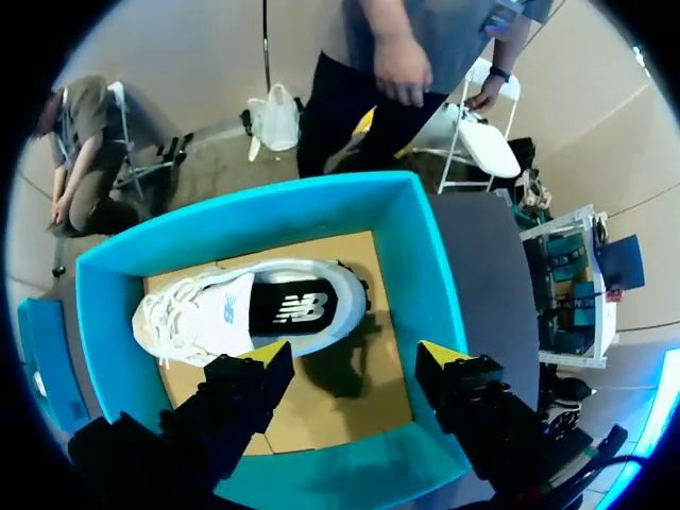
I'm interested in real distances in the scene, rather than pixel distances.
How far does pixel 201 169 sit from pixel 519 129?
2.461 metres

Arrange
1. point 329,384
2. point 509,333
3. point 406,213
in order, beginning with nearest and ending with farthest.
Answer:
point 406,213 < point 329,384 < point 509,333

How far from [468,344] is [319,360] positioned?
0.229 meters

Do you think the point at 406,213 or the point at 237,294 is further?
the point at 406,213

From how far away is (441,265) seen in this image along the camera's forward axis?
15.9 cm

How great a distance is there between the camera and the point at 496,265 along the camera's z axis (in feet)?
1.129

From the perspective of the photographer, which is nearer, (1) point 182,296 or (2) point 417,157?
(1) point 182,296

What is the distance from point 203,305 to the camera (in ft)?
0.499

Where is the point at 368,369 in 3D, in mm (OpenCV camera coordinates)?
(17, 139, 264)

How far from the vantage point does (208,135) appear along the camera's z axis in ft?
3.549

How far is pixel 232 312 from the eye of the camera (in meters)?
0.142

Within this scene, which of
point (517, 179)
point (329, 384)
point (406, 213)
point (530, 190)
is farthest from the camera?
point (530, 190)

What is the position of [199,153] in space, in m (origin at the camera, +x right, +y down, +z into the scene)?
(-0.993, -0.687, 1.051)

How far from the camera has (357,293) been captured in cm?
15.8

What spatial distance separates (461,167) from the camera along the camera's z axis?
1.347m

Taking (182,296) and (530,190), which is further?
(530,190)

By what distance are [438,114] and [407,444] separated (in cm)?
202.5

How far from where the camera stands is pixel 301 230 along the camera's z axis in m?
0.237

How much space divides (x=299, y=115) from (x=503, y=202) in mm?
1203

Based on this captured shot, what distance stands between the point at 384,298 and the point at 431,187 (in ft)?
3.835

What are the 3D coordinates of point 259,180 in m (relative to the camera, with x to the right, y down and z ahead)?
(-0.516, -0.440, 1.081)

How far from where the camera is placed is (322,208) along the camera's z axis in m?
0.196

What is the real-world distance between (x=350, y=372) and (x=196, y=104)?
4.803 feet
